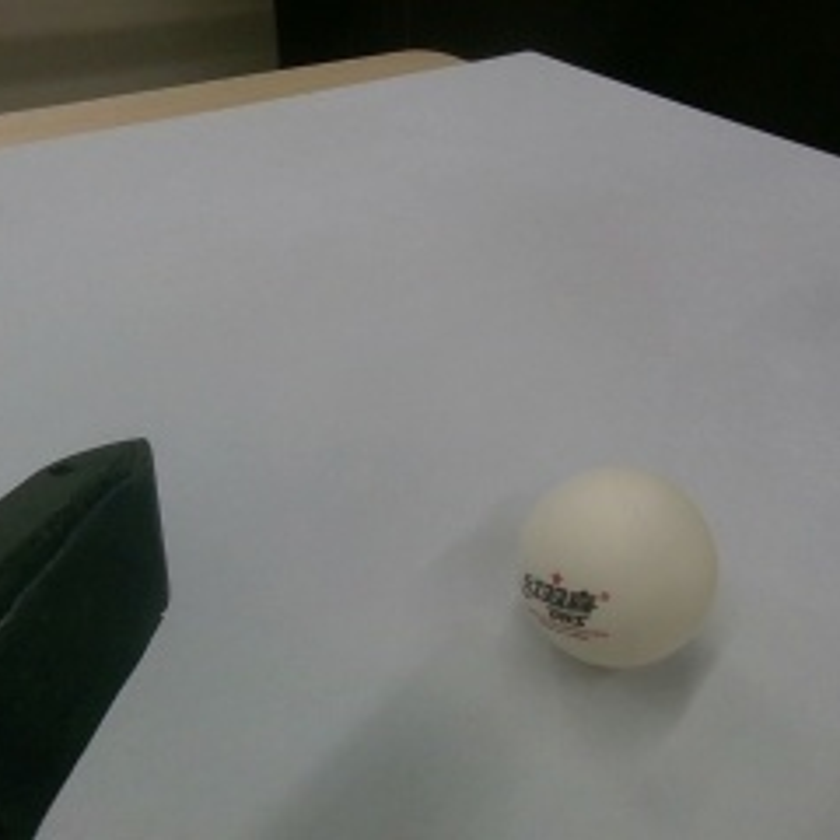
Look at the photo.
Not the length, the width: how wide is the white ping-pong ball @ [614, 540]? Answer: About 3.7 cm, judging by the image.
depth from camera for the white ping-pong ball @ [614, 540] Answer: I'd estimate 14.0 cm.
